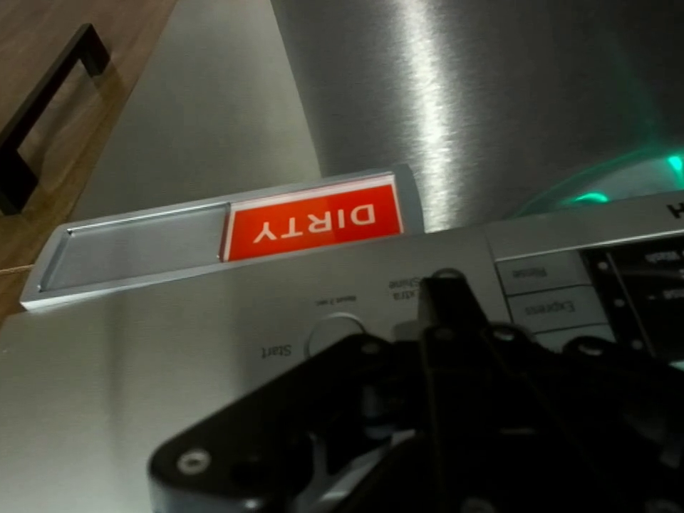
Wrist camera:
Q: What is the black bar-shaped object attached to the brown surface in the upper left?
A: It is a cabinet handle.
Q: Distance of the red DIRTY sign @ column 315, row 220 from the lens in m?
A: 0.233m
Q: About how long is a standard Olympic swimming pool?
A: 50 metres
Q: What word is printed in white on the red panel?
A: DIRTY
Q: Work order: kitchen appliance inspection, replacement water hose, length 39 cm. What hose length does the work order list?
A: 39 cm
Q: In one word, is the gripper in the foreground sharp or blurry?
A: Blurry
